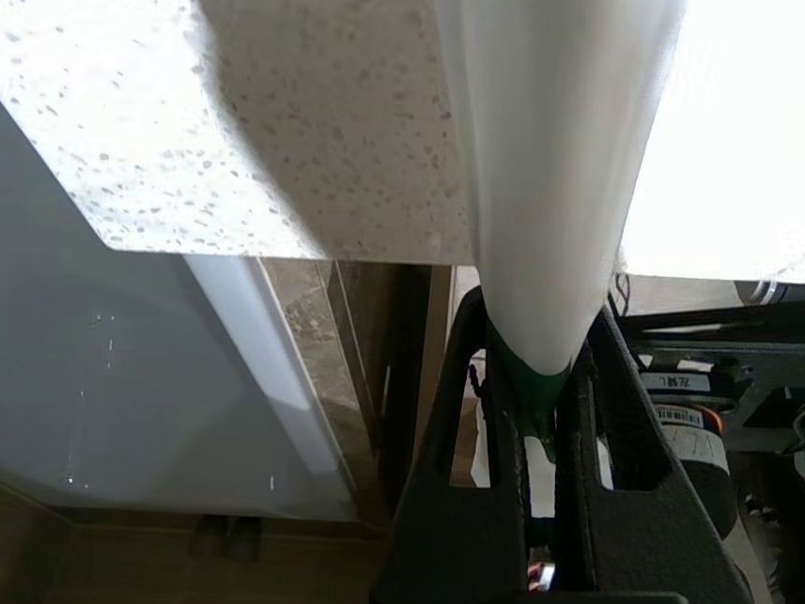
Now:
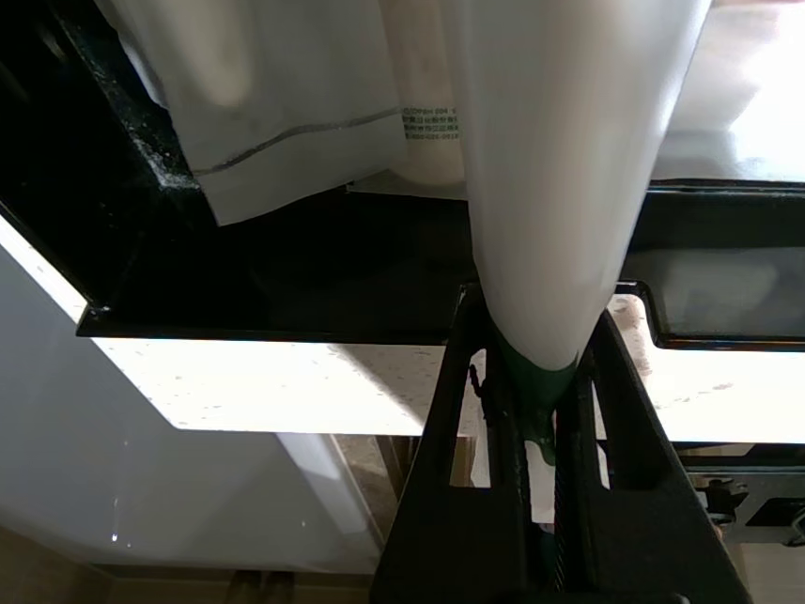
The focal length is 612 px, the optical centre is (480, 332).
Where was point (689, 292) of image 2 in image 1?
out of view
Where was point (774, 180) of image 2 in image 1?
out of view
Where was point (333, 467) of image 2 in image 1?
[303, 396]
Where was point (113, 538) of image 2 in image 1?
[69, 480]
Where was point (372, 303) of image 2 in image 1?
out of view
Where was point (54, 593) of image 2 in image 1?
[6, 538]
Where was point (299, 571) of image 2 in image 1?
[268, 518]
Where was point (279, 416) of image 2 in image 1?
[232, 230]
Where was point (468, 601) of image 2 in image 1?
on the gripper
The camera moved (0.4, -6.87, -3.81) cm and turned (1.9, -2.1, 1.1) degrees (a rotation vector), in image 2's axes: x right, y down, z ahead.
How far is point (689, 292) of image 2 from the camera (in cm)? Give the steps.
Same point in image 1: out of view, so can't triangulate
Depth ≈ 13.8 cm
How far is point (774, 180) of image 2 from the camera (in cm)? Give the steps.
Same point in image 1: out of view, so can't triangulate
Depth ≈ 13.6 cm
